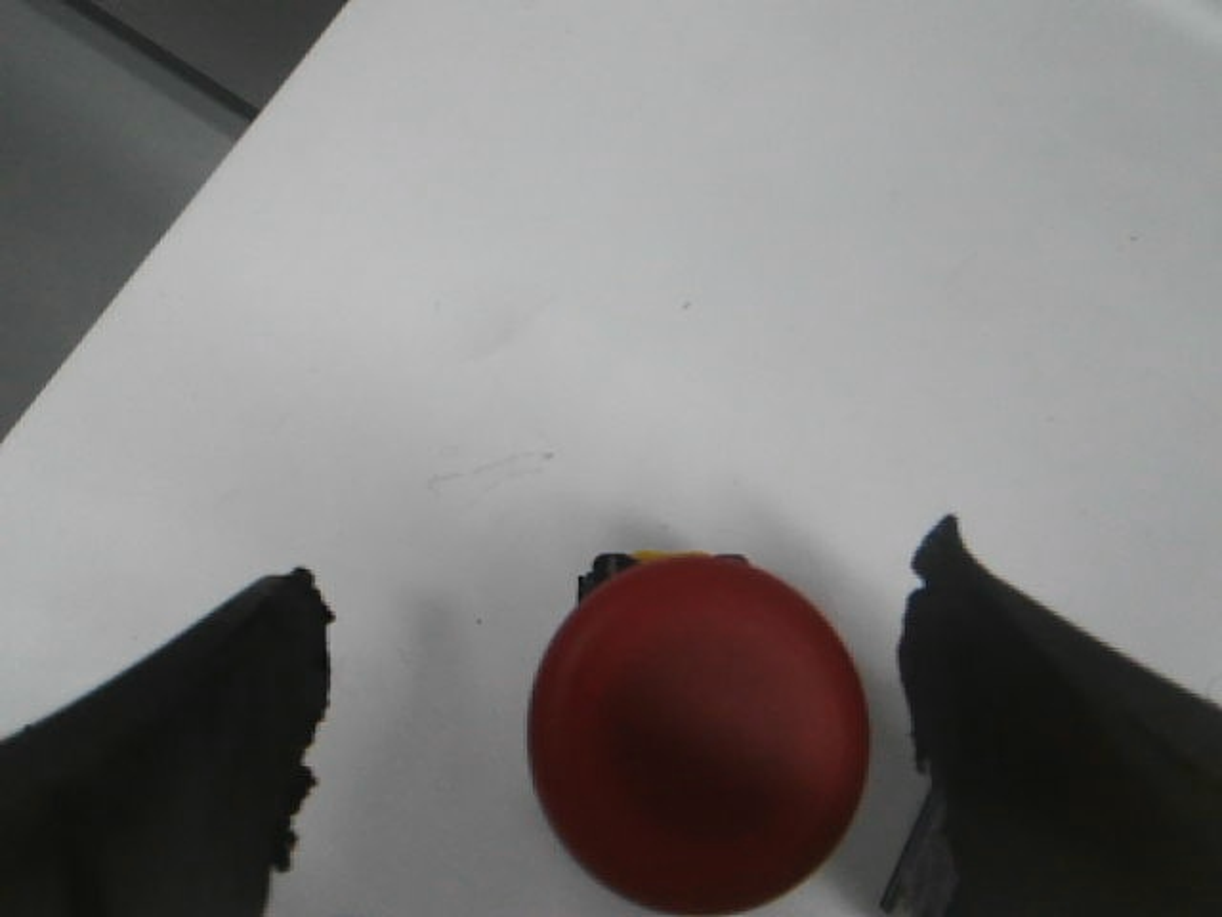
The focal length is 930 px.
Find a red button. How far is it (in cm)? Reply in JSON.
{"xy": [697, 730], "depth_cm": 10.4}
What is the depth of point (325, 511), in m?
0.181
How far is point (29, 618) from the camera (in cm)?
17.6
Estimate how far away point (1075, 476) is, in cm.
18.7
